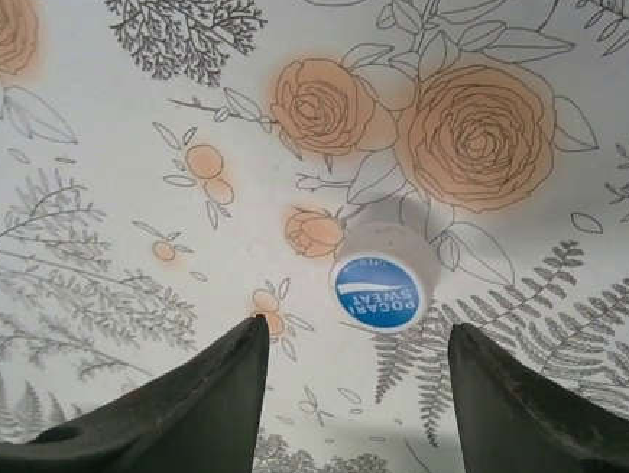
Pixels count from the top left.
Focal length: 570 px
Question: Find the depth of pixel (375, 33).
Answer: 5.4 in.

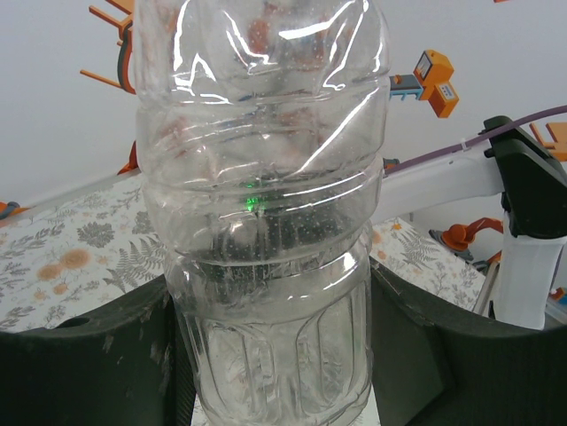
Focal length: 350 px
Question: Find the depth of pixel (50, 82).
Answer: 21.4 in.

